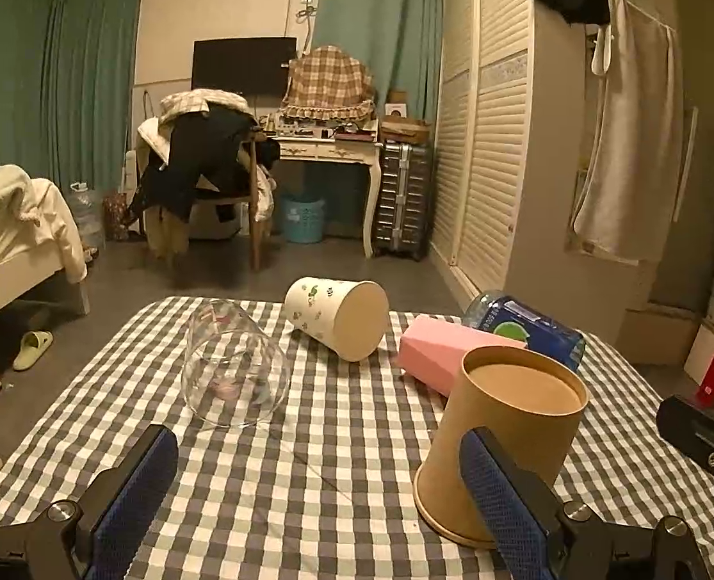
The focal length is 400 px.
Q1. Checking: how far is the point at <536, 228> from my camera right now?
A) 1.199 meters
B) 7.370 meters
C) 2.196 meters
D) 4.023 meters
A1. A)

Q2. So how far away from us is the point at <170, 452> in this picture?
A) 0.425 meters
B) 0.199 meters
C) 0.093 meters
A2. C)

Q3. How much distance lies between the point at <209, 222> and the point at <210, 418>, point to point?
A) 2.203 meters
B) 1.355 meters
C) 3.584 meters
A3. A)

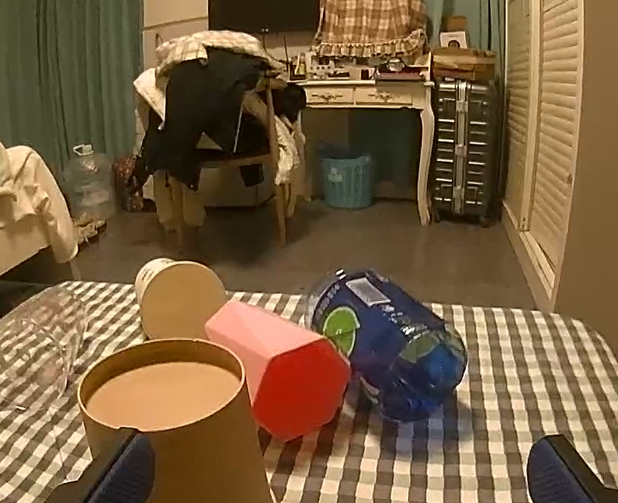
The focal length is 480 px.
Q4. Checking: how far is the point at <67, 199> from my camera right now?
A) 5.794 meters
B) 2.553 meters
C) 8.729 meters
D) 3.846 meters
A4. B)

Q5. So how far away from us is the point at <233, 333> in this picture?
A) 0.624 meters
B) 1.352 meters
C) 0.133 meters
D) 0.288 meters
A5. D)

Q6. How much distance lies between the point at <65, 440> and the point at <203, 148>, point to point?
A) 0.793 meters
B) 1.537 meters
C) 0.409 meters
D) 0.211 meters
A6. B)

